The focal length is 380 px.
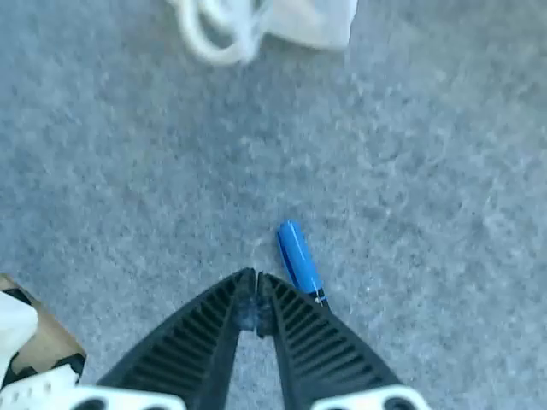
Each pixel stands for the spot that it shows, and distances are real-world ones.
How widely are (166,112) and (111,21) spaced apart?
7.5 centimetres

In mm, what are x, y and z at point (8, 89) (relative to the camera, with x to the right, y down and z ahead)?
(-178, -75, 248)

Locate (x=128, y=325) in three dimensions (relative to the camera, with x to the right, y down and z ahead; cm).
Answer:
(-8.7, 6.7, 21.6)

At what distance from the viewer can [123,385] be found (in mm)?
78

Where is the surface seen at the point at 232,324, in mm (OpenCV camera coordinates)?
(-14, 33, 108)

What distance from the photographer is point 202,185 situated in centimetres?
22.7

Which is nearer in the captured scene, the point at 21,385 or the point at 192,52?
the point at 21,385

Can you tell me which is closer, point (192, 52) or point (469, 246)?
point (469, 246)

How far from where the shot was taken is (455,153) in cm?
22.0

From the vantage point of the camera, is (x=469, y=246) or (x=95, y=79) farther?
(x=95, y=79)

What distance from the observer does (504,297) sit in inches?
8.03

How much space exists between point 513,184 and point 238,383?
0.18 metres

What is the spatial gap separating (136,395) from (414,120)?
20.2 centimetres

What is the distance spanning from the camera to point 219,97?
237mm

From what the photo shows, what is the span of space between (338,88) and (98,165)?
0.498ft

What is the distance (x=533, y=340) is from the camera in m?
0.20

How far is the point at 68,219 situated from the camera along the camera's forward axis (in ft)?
0.75

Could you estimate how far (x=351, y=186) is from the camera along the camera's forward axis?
221 millimetres

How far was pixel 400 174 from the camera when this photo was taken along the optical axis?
22.0cm

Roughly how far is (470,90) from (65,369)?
10.90 inches

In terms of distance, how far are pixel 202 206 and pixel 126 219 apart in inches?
1.77
